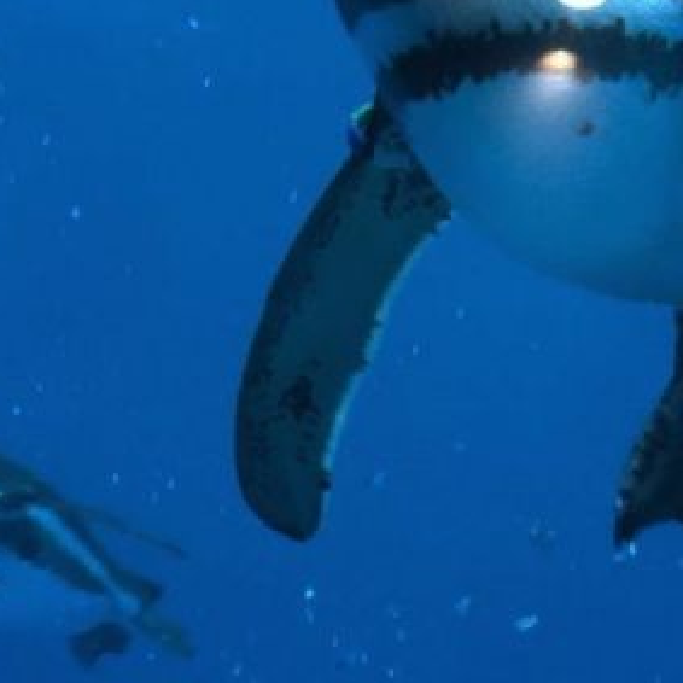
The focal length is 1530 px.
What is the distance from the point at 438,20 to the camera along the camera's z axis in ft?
7.52

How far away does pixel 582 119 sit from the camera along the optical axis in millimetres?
2384

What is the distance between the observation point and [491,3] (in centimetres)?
227

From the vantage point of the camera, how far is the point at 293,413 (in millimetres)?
3271

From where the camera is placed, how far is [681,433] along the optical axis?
3.38 meters

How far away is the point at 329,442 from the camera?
3.28 m

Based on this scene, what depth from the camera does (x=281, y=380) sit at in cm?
328

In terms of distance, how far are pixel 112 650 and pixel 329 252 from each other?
25.3 ft

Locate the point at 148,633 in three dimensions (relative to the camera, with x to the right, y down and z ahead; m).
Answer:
(-1.24, 1.86, 10.00)

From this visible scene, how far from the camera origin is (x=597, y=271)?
2.75 meters

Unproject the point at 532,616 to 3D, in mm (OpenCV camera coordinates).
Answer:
(2998, 4309, 24532)

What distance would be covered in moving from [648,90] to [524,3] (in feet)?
0.85

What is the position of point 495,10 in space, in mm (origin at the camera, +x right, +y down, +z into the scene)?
(232, -496, 2272)

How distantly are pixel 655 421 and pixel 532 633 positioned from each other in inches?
858

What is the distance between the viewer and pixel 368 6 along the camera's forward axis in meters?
2.32
